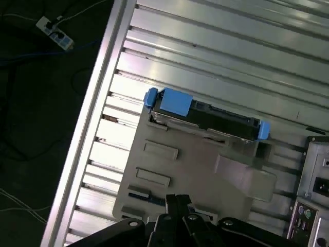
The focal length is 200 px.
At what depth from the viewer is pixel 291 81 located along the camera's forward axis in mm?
348

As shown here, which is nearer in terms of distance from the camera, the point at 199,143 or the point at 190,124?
the point at 190,124

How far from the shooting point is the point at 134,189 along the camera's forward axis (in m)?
0.31

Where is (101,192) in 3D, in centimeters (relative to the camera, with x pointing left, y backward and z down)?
(10.4, -34.1, 11.1)

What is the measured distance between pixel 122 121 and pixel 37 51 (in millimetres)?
1136

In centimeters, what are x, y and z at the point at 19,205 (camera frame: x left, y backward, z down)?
(82.2, -115.7, 45.7)

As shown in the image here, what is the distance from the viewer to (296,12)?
35.2 cm

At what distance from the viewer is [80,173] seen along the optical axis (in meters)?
0.34

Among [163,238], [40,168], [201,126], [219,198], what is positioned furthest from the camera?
[40,168]

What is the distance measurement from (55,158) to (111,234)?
4.038 feet

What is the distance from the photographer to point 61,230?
335 millimetres

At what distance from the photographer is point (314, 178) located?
1.069 ft

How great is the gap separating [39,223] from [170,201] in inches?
52.62

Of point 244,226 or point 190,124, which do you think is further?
point 190,124

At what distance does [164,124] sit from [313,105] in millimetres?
267

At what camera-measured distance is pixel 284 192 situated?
34.3 cm

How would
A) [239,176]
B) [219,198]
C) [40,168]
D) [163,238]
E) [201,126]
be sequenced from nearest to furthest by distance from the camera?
[163,238], [201,126], [239,176], [219,198], [40,168]

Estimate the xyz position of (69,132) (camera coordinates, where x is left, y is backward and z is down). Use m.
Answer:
(0.537, -1.174, 0.036)

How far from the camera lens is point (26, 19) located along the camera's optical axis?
3.877 feet

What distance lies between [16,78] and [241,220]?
4.466ft

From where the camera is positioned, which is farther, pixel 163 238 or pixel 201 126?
pixel 201 126

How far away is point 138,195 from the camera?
0.31 m

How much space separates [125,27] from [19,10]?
124.5 cm
